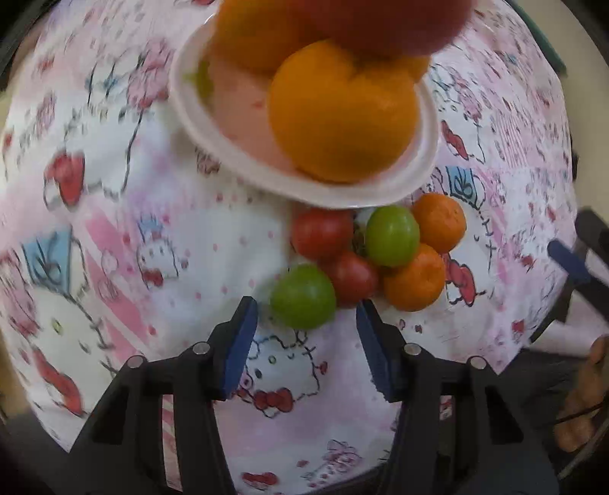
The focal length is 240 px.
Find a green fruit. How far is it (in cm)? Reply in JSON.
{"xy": [303, 299], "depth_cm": 10.6}
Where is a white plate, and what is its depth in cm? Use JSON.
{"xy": [390, 186], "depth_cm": 13.2}
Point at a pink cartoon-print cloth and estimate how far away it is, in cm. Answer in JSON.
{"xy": [132, 243], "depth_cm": 9.8}
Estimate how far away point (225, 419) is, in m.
0.106
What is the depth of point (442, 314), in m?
0.160
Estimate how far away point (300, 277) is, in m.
0.111
